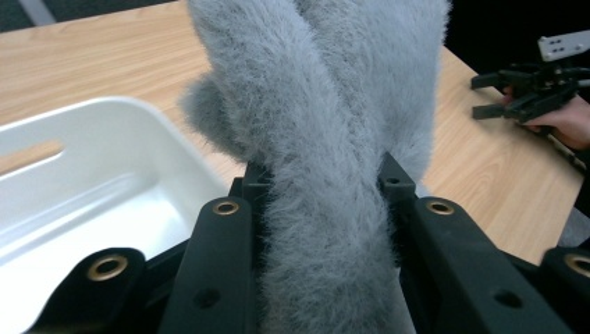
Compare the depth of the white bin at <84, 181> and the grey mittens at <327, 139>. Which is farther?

white bin

